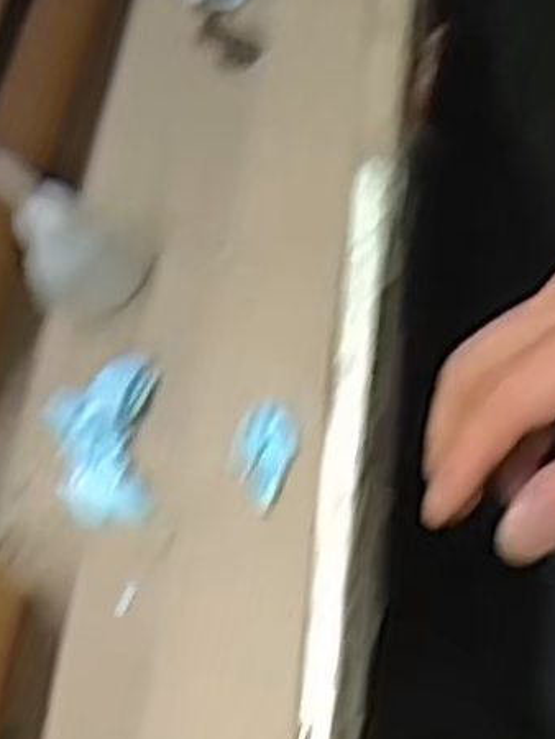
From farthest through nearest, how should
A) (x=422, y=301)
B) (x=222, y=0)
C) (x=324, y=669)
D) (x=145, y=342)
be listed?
(x=422, y=301)
(x=222, y=0)
(x=145, y=342)
(x=324, y=669)

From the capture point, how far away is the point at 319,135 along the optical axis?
438 mm

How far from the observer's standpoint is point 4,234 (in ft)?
1.19

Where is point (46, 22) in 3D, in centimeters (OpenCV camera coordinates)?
(-8.8, -13.2, 43.1)

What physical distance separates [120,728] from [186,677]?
2.4 centimetres

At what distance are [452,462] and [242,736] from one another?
112mm

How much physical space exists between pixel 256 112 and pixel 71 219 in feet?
0.33

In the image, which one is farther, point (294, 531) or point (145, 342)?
point (145, 342)

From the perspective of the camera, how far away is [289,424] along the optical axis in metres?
0.39

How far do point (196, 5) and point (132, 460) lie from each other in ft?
0.65

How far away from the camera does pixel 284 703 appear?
0.36 metres

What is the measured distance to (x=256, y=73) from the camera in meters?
0.45

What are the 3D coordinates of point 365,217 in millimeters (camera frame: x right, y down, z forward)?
(33, -57, 420)

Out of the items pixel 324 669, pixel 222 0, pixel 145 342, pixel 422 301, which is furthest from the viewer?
pixel 422 301

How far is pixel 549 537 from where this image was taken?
0.31 m

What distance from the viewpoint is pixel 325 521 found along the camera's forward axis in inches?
14.75

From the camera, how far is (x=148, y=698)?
368 mm

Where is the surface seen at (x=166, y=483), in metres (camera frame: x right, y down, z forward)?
(-0.037, 0.038, 0.393)

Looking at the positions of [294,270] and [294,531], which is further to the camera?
[294,270]

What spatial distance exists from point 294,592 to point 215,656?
0.03 metres

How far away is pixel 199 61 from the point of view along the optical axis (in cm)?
45.7

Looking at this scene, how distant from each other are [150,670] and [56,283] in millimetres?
130

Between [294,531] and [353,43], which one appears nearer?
[294,531]
